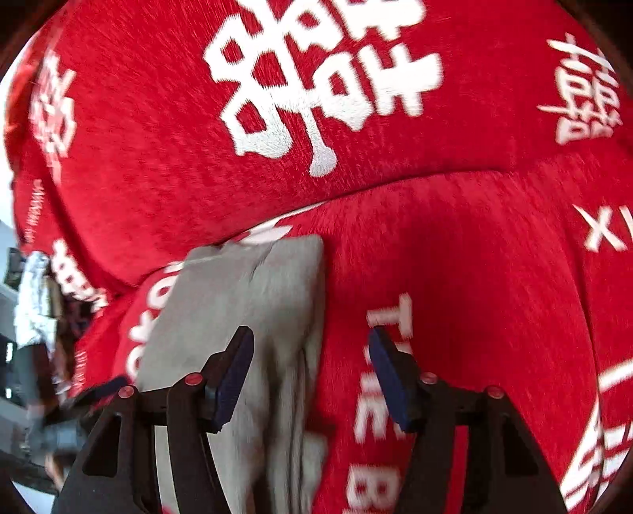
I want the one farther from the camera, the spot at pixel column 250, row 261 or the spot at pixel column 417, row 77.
the spot at pixel column 250, row 261
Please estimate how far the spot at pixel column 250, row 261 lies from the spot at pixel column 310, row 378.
roughly 0.129 m
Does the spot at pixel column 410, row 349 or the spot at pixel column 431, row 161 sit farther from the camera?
the spot at pixel column 431, row 161
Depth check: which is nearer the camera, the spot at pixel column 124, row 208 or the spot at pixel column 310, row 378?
the spot at pixel column 310, row 378
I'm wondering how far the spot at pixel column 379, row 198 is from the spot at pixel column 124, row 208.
roughly 0.335 m
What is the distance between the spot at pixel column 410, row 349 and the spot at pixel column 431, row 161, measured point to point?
roughly 0.178 m
